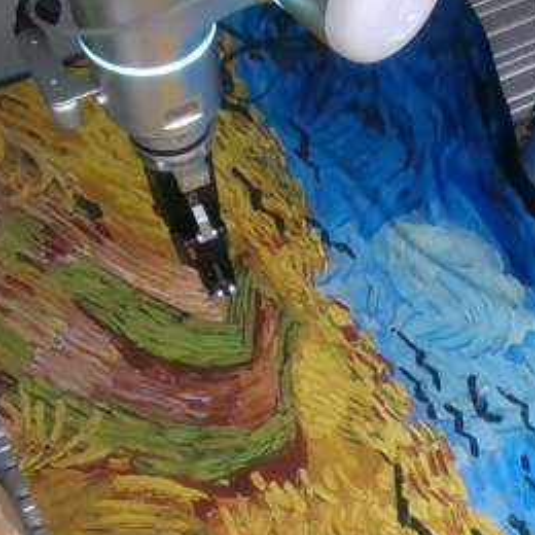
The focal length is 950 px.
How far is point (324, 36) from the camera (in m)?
0.645
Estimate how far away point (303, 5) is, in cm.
63.7
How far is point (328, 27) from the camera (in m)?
0.632
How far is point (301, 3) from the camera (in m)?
0.637
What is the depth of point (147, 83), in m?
0.688
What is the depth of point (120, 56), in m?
0.665
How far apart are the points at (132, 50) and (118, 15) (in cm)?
3.1
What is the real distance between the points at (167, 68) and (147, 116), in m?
0.051
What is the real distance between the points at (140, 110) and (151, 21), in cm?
8.7
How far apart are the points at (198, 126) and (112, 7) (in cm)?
13.5
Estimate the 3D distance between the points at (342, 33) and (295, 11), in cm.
4.7
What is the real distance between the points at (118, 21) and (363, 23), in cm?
16.5
